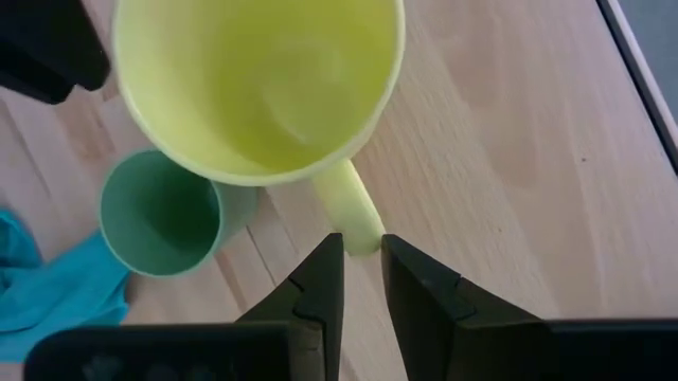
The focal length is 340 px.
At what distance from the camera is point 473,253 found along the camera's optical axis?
18.5cm

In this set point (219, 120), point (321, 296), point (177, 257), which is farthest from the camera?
point (177, 257)

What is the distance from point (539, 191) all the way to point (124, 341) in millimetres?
194

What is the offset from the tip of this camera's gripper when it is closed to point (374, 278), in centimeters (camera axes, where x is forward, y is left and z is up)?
(8.1, -1.0, -3.0)

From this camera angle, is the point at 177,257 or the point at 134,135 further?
the point at 134,135

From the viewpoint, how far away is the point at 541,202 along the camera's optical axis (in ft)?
0.589

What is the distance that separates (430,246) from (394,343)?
5.8 centimetres

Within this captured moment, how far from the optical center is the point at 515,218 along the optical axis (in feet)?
0.595

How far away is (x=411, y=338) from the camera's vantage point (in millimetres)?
82

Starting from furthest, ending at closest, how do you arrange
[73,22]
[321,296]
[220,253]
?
[220,253] → [73,22] → [321,296]

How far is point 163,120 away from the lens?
0.103m

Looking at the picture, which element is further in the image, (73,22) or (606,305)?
(606,305)

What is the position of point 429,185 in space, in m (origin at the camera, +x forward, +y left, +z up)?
(0.185, -0.049, 0.003)

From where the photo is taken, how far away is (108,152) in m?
0.352

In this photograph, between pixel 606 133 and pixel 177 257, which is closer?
pixel 606 133

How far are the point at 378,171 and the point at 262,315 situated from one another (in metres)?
0.137

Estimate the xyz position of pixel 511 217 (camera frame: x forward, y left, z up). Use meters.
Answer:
(0.182, -0.092, -0.014)

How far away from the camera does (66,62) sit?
3.69 inches

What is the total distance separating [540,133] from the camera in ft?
0.586

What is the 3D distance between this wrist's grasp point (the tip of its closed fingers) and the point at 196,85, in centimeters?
8.3

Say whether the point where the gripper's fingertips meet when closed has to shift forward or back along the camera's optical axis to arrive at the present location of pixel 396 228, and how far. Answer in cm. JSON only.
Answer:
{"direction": "forward", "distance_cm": 7.9}

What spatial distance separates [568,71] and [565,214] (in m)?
0.074

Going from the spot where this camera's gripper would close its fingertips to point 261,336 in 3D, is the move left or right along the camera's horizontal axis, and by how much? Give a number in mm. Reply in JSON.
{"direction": "left", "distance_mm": 18}

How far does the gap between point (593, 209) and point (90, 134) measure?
1.412 ft

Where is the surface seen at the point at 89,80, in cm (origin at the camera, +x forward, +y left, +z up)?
(10.3, 7.5, 3.3)

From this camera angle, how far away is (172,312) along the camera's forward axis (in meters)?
0.356

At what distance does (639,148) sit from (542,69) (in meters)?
0.063
